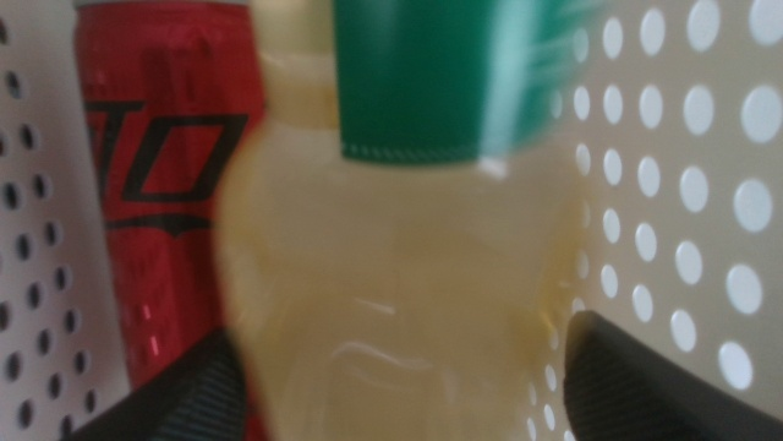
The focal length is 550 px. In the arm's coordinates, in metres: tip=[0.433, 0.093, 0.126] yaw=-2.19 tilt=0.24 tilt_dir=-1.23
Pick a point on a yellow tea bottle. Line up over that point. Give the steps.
Yellow tea bottle: at (392, 245)
Going straight down, the gripper lands at: (382, 291)
Offset right in the image: about 0.004 m
Offset up in the image: about 0.013 m
Image right, in the arm's axes = (cos(yaw), sin(yaw)) = (cos(-2.19), sin(-2.19)) = (-0.580, -0.814)
Image up, in the arm's axes = (-sin(yaw), cos(yaw)) = (0.814, -0.580)
Move = offset right * image right + offset up * image up = 0.004 * (-0.580, -0.814) + 0.013 * (0.814, -0.580) = (0.008, -0.011) m
Goal = tip + move = (0.433, 0.093) + (0.008, -0.011) = (0.441, 0.082) m
Length of the move = sqrt(0.008^2 + (-0.011)^2) = 0.014 m
Lined up already (within 0.02 m)? 0.014 < 0.02, so yes
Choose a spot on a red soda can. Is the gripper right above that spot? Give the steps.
Red soda can: at (146, 159)
Going straight down, the gripper lands at: (382, 291)
Offset right in the image: about -0.060 m
Offset up in the image: about 0.044 m
Image right, in the arm's axes = (cos(yaw), sin(yaw)) = (cos(-2.19), sin(-2.19)) = (-0.580, -0.814)
Image up, in the arm's axes = (-sin(yaw), cos(yaw)) = (0.814, -0.580)
Move = offset right * image right + offset up * image up = -0.060 * (-0.580, -0.814) + 0.044 * (0.814, -0.580) = (0.071, 0.023) m
Goal = tip + move = (0.433, 0.093) + (0.071, 0.023) = (0.504, 0.116) m
Length of the move = sqrt(0.071^2 + 0.023^2) = 0.075 m
Lined up (within 0.02 m)? 0.075 >= 0.02, so no
